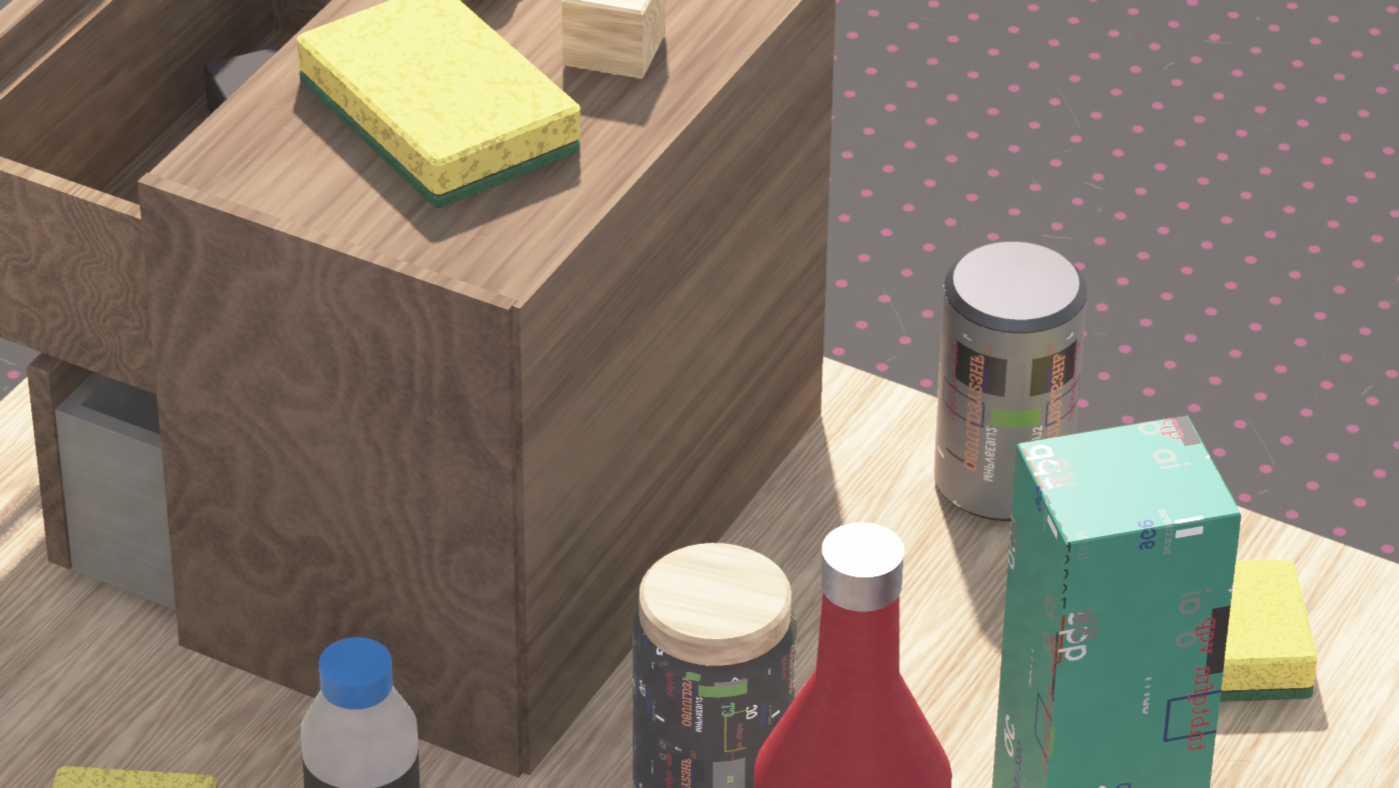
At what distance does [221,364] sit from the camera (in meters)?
1.90

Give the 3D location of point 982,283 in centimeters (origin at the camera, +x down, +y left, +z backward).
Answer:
(-5.1, -13.0, -203.7)

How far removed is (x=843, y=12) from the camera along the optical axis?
3.76m

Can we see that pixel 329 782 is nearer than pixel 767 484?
Yes

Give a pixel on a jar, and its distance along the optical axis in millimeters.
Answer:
[709, 666], 1822 millimeters

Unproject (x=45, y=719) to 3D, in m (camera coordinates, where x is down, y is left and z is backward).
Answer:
(0.146, 0.293, -1.984)

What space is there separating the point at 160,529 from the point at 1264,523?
520 mm

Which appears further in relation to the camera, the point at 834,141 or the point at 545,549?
the point at 834,141

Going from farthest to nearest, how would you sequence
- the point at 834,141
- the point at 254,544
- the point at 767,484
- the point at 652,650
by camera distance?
the point at 834,141 → the point at 767,484 → the point at 254,544 → the point at 652,650

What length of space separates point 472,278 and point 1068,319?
0.34 meters

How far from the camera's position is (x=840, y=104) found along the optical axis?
3658 mm

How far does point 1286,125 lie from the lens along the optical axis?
3.64 metres

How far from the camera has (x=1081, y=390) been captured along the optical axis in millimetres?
3375

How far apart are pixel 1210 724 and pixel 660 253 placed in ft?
1.01

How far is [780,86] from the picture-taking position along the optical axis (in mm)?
1972

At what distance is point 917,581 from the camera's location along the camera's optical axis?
2.06 m

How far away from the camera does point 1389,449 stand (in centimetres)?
332.4

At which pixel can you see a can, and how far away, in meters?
(1004, 368), 2.030 meters

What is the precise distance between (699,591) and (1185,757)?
22.0 cm
